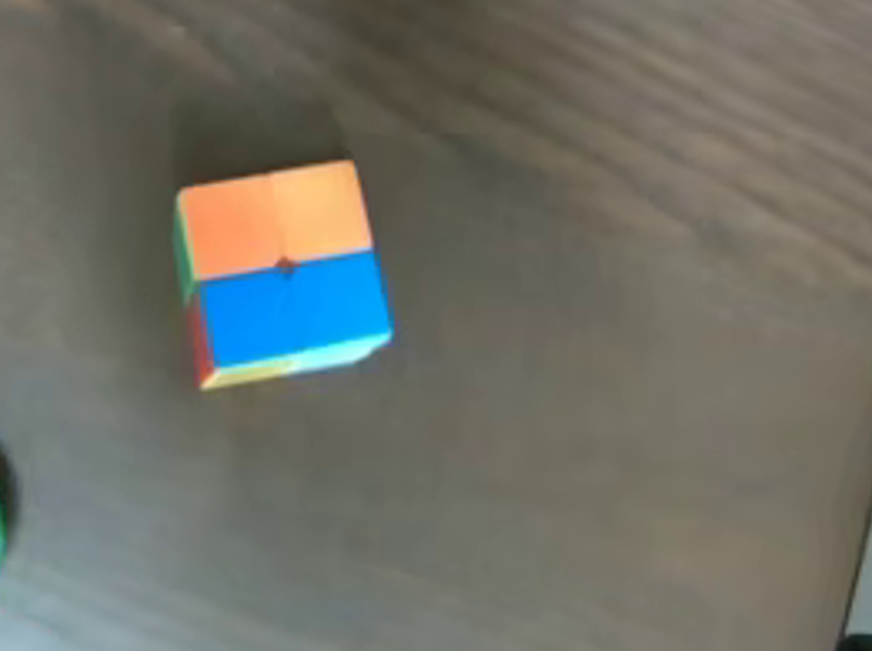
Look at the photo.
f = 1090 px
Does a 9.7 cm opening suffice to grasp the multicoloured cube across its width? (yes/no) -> yes
